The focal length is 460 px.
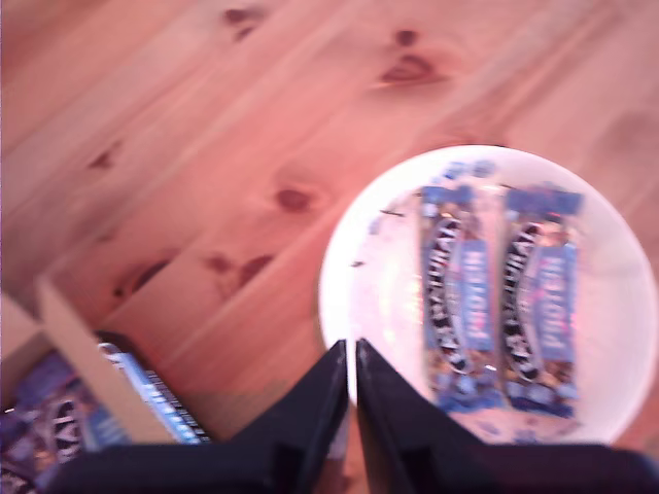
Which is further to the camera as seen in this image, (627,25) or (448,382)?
(627,25)

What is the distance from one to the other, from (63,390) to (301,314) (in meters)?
0.139

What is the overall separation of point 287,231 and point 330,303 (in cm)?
6.9

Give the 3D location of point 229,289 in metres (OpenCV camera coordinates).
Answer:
(-0.072, 0.025, 0.313)

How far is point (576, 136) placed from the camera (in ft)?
1.080

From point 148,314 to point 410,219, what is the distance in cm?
18.4

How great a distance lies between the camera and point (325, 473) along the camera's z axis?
93 millimetres

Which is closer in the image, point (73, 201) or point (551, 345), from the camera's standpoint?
point (551, 345)

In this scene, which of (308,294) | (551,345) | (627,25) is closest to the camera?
(551,345)

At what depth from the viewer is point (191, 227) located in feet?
1.056

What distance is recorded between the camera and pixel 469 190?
306 mm

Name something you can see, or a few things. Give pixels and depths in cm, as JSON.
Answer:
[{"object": "plate", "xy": [346, 277], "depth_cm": 29.1}]

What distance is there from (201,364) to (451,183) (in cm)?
20.1

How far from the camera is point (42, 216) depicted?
326 millimetres

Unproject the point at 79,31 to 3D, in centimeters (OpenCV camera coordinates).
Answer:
(-19.5, -16.8, 35.5)

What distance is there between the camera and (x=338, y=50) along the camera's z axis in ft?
1.138

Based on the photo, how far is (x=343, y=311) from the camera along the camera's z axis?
284mm

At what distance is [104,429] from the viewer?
0.238 metres
